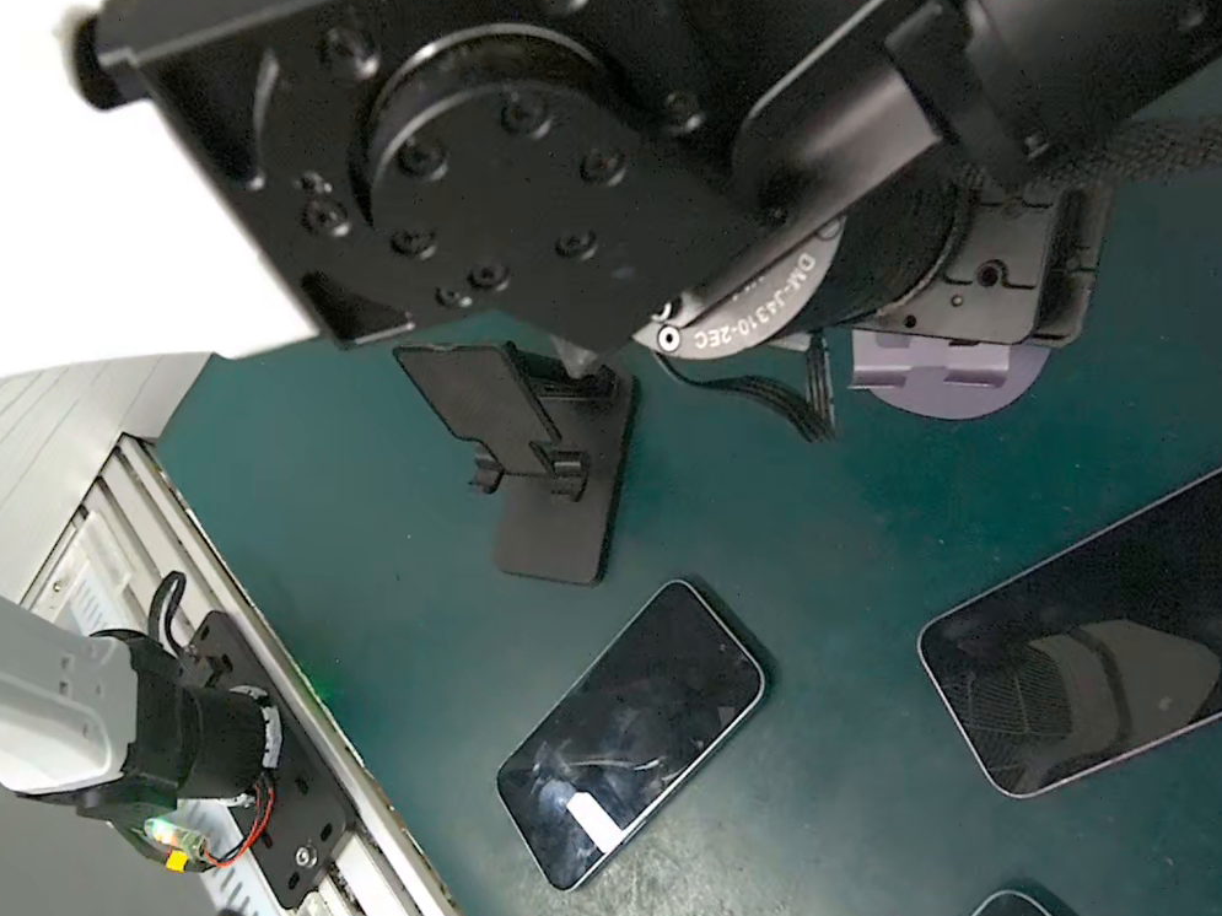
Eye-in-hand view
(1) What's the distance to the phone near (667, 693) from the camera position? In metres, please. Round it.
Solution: about 0.40 metres
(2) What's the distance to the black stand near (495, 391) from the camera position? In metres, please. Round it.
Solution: about 0.39 metres
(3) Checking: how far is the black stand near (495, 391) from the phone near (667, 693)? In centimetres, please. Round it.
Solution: about 16 centimetres
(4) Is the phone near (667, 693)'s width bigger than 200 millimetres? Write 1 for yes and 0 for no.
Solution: 0
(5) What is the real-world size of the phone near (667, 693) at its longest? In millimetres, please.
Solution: about 147 millimetres
